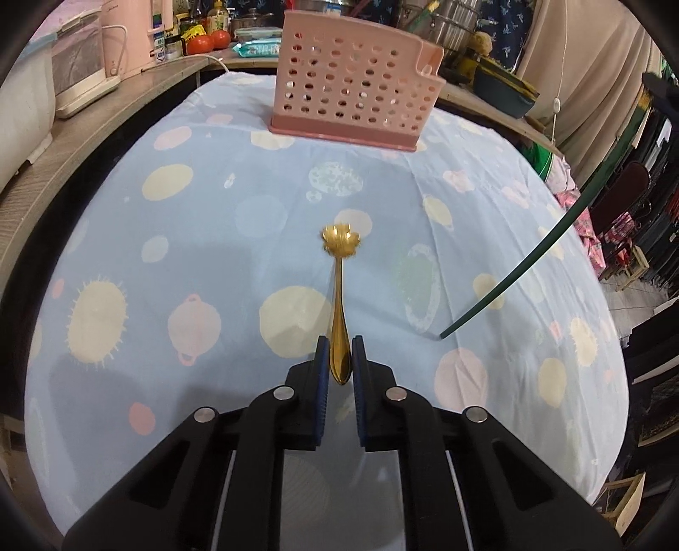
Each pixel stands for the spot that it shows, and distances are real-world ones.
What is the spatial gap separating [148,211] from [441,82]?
0.323 m

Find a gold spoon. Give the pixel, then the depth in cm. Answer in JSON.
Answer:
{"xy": [338, 293], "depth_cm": 16.6}

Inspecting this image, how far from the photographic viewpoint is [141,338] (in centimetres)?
12.3

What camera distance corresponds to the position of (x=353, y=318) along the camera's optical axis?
162 millimetres

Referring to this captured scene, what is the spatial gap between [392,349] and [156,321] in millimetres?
150

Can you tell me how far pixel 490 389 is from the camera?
0.491 feet

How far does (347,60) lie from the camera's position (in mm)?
193

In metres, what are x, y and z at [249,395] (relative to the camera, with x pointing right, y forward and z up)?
(-0.049, 0.124, -0.065)

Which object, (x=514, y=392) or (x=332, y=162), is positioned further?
(x=332, y=162)

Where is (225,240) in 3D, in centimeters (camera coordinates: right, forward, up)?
(-8.2, 17.2, 2.4)

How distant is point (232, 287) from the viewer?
0.156 m

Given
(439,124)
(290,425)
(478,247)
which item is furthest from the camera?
(439,124)

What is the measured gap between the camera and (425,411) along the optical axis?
0.224 feet

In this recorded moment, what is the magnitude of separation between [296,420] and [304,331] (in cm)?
8.2

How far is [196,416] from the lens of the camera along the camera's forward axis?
0.064 meters

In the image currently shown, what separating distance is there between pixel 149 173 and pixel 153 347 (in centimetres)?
17.8

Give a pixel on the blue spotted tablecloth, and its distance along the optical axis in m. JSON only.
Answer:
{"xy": [212, 254], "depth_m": 0.164}

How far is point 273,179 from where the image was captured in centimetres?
21.4

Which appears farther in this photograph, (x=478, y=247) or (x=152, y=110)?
(x=152, y=110)
